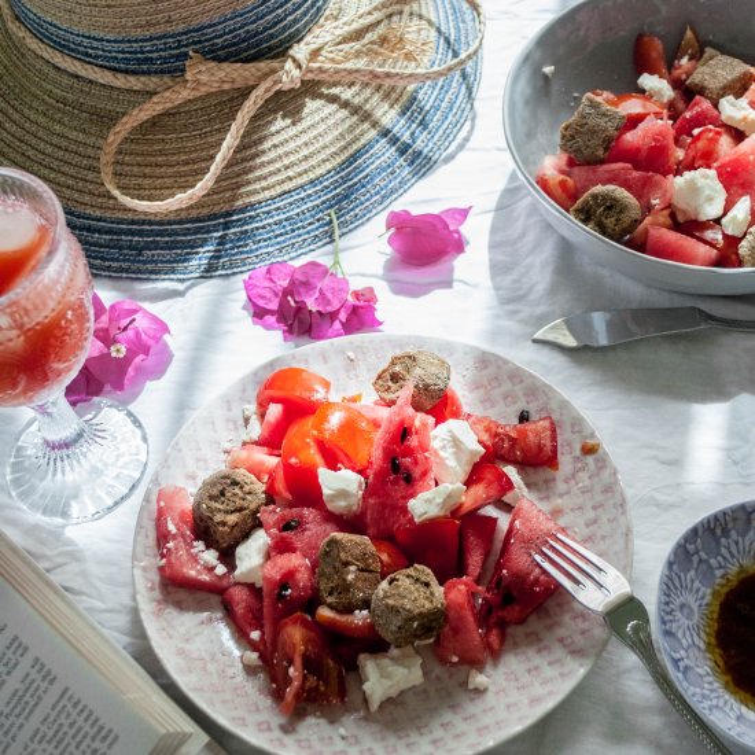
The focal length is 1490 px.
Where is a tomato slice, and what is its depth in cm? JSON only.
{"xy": [305, 666], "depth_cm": 65.0}
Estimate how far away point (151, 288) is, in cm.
83.2
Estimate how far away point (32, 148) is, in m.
0.86
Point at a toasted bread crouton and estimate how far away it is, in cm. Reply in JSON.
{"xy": [228, 508], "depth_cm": 69.4}
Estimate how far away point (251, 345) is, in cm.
81.2
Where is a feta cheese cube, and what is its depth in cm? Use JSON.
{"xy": [453, 450], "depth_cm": 69.6}
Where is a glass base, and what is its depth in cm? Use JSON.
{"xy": [80, 466], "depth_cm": 78.1}
